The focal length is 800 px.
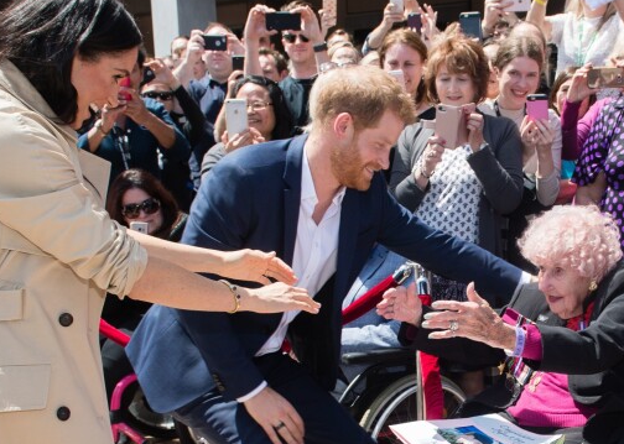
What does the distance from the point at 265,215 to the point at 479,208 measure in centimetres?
132

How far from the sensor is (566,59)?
4.77 m

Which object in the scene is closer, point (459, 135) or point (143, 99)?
point (459, 135)

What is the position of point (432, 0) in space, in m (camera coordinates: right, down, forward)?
(2.92, -5.37, 19.29)

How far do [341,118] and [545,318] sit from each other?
3.24ft

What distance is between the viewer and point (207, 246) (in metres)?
2.44

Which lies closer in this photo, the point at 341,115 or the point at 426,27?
the point at 341,115

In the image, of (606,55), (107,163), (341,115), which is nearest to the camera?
(107,163)

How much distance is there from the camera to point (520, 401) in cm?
273

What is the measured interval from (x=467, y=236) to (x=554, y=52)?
2560mm

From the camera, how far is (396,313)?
2732 millimetres

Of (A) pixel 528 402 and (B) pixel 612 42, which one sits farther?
(B) pixel 612 42

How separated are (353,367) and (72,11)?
204cm

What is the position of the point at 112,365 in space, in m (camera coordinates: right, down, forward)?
(-0.90, 0.65, 3.57)

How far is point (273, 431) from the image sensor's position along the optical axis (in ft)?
7.90

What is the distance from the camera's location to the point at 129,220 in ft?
12.7

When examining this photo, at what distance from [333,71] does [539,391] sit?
1277 millimetres

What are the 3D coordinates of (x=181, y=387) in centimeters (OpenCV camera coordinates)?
(-41, 53, 252)

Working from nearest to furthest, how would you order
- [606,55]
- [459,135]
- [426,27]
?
[459,135] → [606,55] → [426,27]

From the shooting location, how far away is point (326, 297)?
8.63 ft

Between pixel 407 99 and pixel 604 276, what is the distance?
848 mm

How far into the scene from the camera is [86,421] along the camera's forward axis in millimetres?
1877

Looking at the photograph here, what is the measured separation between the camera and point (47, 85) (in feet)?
5.94
